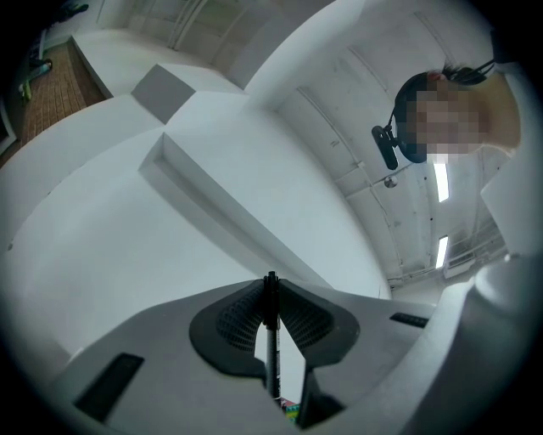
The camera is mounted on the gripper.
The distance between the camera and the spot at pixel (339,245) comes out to 1.085 m.
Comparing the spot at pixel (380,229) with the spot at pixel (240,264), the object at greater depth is the spot at pixel (380,229).
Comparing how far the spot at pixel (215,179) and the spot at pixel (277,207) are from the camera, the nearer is the spot at pixel (215,179).
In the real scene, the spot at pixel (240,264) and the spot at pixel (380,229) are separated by 2.778 m, point to point.
